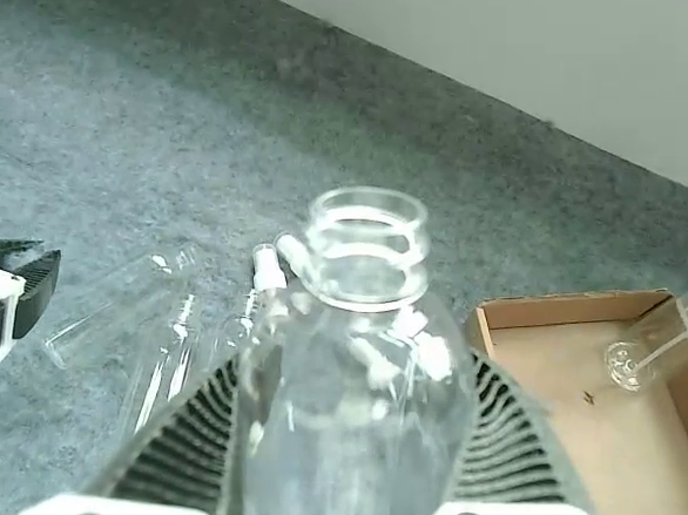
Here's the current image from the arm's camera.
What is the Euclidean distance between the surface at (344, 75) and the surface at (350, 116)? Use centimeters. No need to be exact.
Just about 5 cm.

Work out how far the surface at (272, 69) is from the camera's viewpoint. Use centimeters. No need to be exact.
49 cm, roughly.

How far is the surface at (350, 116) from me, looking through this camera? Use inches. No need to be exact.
Around 19 in.

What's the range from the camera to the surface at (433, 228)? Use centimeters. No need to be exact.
The surface at (433, 228) sits about 43 cm away.

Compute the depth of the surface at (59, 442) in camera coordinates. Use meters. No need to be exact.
Maybe 0.32 m.

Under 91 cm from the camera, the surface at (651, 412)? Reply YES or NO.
YES

